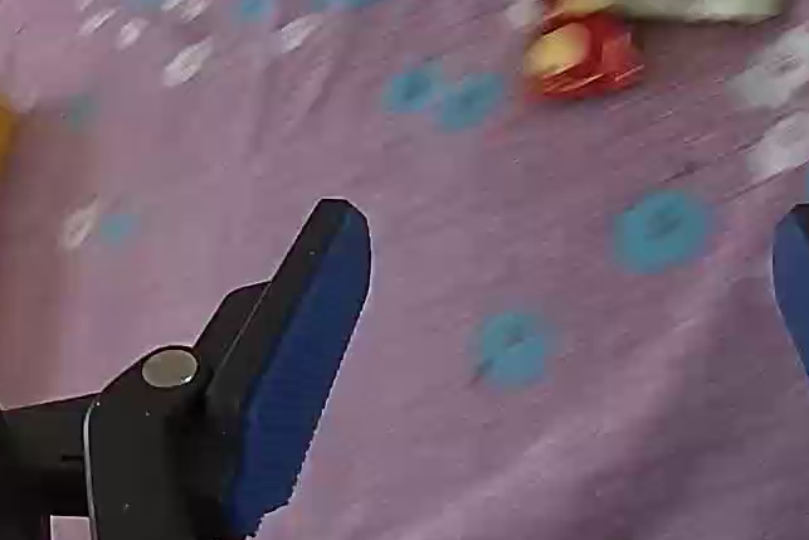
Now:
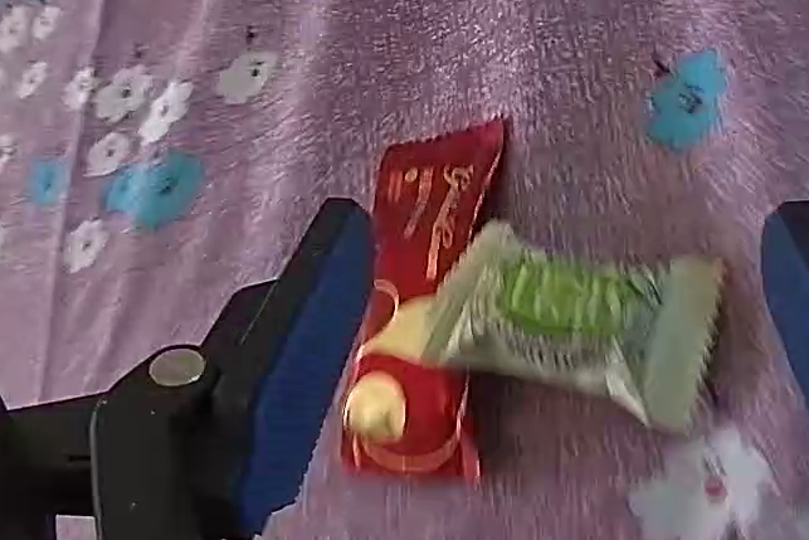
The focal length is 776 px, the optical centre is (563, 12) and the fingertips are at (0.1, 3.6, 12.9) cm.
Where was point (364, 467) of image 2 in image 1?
[546, 95]
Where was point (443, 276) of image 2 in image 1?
out of view
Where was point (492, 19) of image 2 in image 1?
out of view
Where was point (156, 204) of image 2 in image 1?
out of view
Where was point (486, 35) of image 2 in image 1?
out of view
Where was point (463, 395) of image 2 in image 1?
[616, 34]
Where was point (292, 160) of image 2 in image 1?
out of view
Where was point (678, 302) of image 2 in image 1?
out of view
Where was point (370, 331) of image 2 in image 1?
[548, 9]
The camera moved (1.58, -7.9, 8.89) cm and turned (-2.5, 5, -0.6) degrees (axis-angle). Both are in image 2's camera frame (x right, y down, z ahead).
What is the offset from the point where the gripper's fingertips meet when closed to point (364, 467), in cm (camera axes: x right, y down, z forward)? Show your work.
Same point in image 1: (546, 95)
Lens distortion: too large to triangulate
Estimated depth ≈ 13.7 cm
Right of the camera ≈ -4.1 cm
Down from the camera ≈ 9.4 cm
Offset = (right, down, depth) − fingertips = (-4.1, 9.4, 13.7) − (0.1, 3.6, 12.9) = (-4.2, 5.8, 0.8) cm
Between the fingers? no
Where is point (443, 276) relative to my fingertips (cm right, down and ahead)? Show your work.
Same point in image 1: out of view, so can't triangulate
Estimated depth ≈ 15.2 cm
Right of the camera ≈ -2.5 cm
Down from the camera ≈ 5.4 cm
Offset = (right, down, depth) − fingertips = (-2.5, 5.4, 15.2) − (0.1, 3.6, 12.9) = (-2.6, 1.8, 2.3) cm
Between the fingers? no
